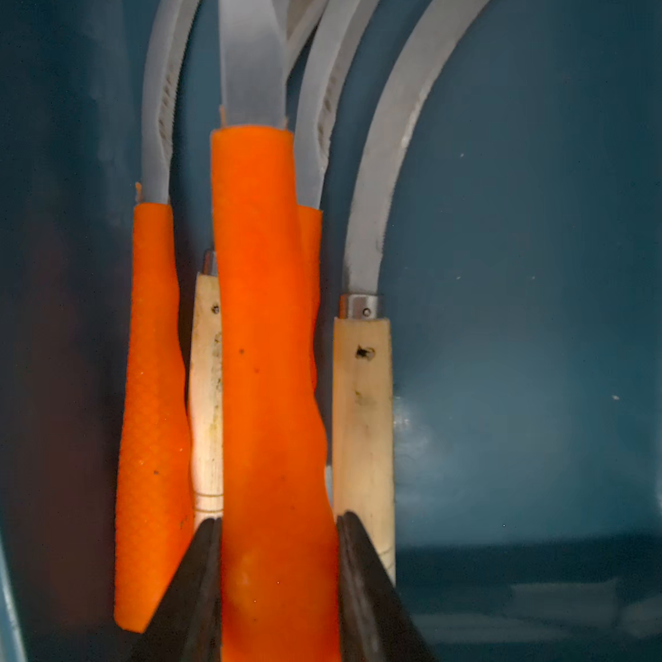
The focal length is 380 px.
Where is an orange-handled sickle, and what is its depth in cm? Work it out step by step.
Location: (152, 472)
Edge pixels: (123, 416), (186, 417)
Size in pixels = sqrt((186 - 123)^2 + (417 - 416)^2) = 63 px
True size: about 2.2 cm
Distance from the camera = focal length * true size / size in pixels = 380 * 2.2 / 63 = 13.3 cm
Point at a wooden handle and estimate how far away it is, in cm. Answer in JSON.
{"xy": [362, 339], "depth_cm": 13.1}
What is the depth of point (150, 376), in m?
0.136
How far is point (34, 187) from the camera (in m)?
0.120
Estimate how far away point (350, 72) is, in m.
0.142
